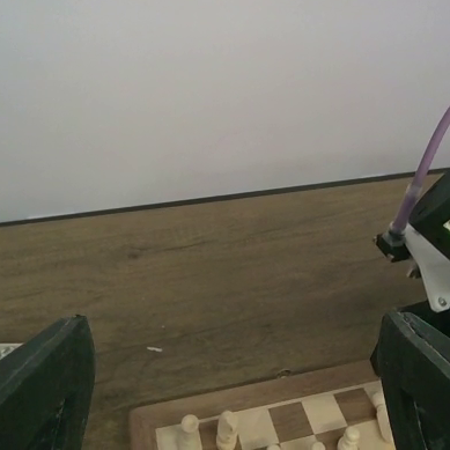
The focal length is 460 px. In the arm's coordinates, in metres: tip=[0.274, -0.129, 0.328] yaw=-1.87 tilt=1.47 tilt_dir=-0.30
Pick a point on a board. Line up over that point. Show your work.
Board: at (297, 410)
Where the gripper would land: below the picture
Offset right in the picture ≈ 0.074 m
Offset up in the picture ≈ 0.168 m
Picture right, in the arm's axes = (cos(yaw), sin(yaw)) = (cos(-1.87), sin(-1.87)) = (-0.295, -0.956)
Picture up, in the arm's axes = (-sin(yaw), cos(yaw)) = (0.956, -0.295)
Move = offset right · picture right + offset up · picture up = 0.074 · (-0.295, -0.956) + 0.168 · (0.956, -0.295) = (0.139, -0.120) m
New position = tip + move = (0.274, -0.129) + (0.139, -0.120) = (0.413, -0.249) m
Distance to move = √(0.139² + (-0.120)²) = 0.184 m
Lined up before moving (within 0.02 m)? 0.184 ≥ 0.02, so no
